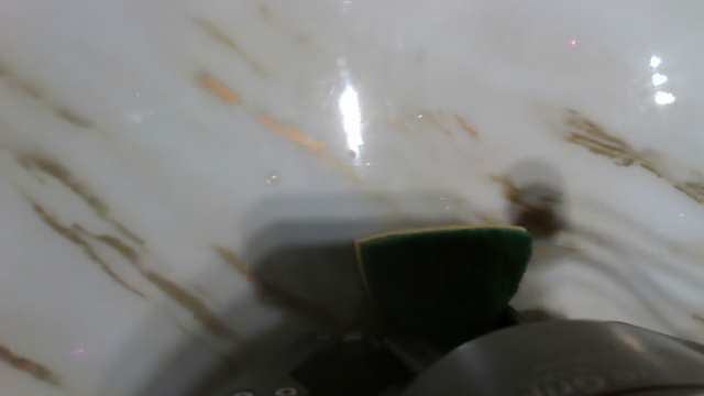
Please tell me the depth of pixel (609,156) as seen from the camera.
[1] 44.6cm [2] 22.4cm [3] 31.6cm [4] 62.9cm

2

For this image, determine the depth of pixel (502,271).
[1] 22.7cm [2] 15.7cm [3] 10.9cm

2

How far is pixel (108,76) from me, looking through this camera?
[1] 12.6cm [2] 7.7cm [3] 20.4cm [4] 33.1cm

3

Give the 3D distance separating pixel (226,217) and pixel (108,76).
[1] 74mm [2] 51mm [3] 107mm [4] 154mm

1

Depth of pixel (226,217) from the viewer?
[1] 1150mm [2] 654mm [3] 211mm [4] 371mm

3

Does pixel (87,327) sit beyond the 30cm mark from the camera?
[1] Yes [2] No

2

